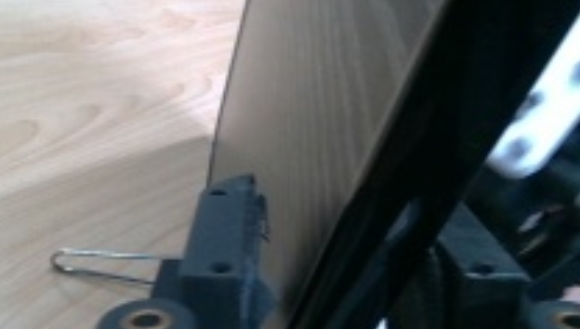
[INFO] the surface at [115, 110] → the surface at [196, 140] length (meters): 0.06
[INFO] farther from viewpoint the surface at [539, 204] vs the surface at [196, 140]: surface at [196, 140]
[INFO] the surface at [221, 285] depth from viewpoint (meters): 0.08
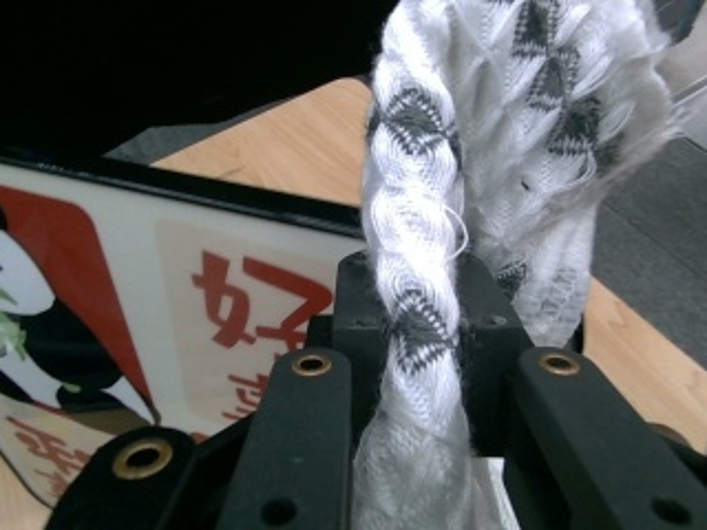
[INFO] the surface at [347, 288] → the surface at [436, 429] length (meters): 0.03
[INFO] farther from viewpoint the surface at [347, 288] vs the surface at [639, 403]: surface at [639, 403]
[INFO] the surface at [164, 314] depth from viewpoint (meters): 0.17
